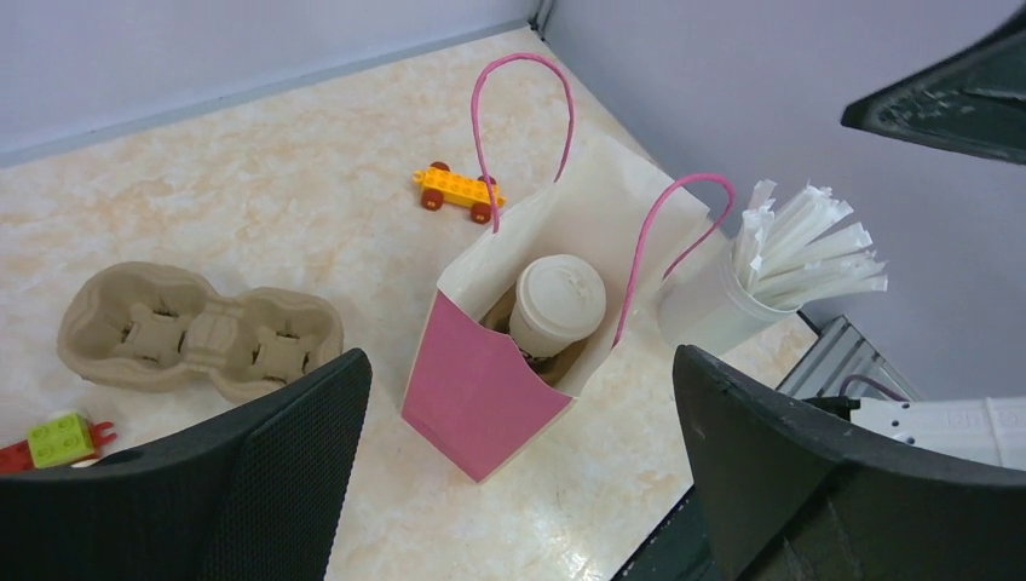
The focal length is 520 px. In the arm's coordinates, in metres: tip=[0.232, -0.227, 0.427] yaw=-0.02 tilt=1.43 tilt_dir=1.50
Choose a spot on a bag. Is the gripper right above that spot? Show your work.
Bag: pixel (482, 404)
Going straight down, the gripper lands at: (392, 533)
Gap right in the picture ≈ 0.041 m
Gap up in the picture ≈ 0.069 m
Picture right, in the arm's axes = (cos(yaw), sin(yaw)) = (cos(-0.02), sin(-0.02)) = (1.000, -0.020)
Picture up, in the arm's axes = (-sin(yaw), cos(yaw)) = (0.020, 1.000)
Move = gap right × picture right + gap up × picture up = 0.041 × (1.000, -0.020) + 0.069 × (0.020, 1.000) = (0.042, 0.068) m
Target = tip + move = (0.232, -0.227) + (0.042, 0.068) = (0.274, -0.159) m
Length of the move = √(0.042² + 0.068²) = 0.080 m
Lined up (within 0.02 m)? 0.080 ≥ 0.02, so no
